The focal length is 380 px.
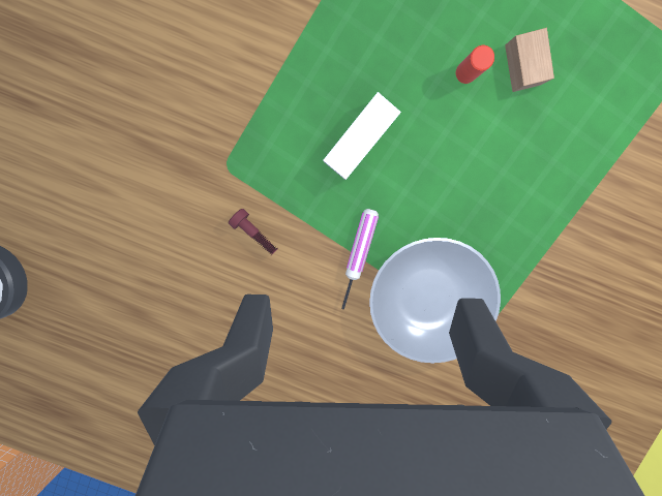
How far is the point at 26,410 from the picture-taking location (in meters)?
0.458

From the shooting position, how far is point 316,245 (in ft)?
1.370

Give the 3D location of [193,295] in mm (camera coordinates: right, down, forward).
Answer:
(-155, 53, 430)

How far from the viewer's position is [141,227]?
0.419 metres

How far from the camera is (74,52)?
1.284 feet

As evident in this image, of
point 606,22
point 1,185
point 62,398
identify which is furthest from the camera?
point 62,398

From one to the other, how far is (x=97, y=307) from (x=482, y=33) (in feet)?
1.667

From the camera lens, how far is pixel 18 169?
1.353ft

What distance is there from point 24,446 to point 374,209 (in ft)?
1.691

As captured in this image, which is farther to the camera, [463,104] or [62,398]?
[62,398]

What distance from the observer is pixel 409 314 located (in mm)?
422

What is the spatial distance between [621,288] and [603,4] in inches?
11.49

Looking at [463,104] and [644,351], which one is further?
[644,351]

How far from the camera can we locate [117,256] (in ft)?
1.395

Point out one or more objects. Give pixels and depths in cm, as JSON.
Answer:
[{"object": "bowl", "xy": [428, 296], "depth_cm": 41.8}, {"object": "block", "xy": [361, 135], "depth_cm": 36.4}, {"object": "cylinder", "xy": [475, 64], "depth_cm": 34.0}, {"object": "bolt", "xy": [250, 229], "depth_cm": 39.9}, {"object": "screwdriver", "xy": [360, 247], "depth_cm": 39.8}]

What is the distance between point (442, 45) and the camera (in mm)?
381

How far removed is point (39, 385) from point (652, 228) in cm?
71.7

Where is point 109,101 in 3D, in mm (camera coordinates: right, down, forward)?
(-233, -154, 399)
